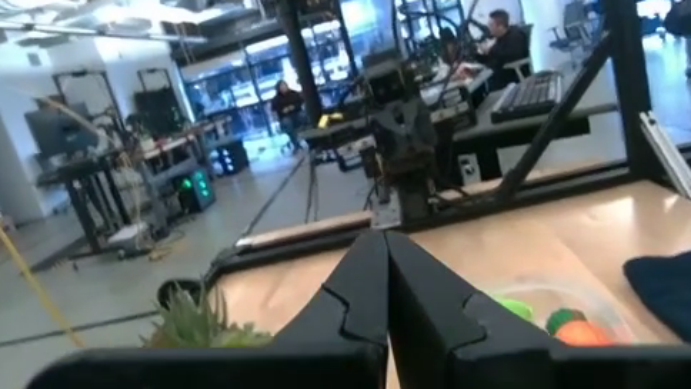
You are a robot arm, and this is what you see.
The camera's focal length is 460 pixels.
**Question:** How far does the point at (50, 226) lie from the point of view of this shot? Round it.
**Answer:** 18ft

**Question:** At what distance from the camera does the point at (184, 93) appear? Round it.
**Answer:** 17ft

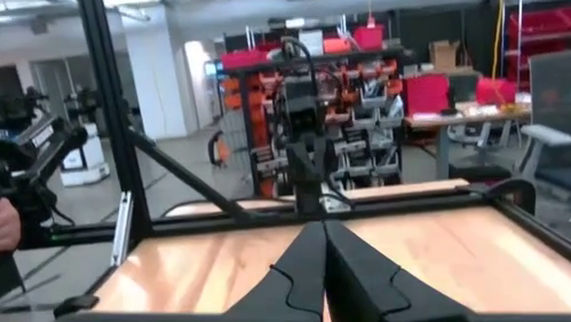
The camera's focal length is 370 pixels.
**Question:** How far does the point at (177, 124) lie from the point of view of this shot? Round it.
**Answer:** 17ft

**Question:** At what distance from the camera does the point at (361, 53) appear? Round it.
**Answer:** 7ft

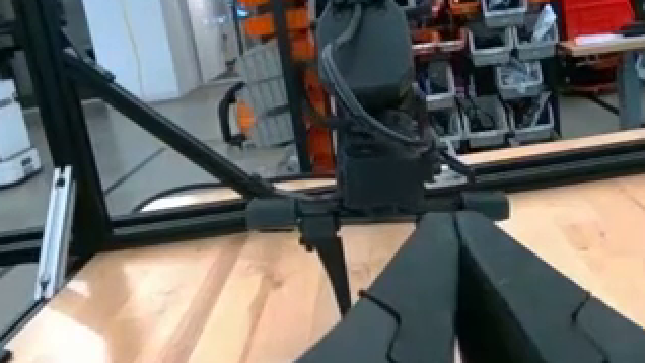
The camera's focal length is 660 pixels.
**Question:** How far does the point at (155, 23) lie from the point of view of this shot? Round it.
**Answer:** 17ft

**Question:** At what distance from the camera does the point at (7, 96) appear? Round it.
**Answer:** 13ft

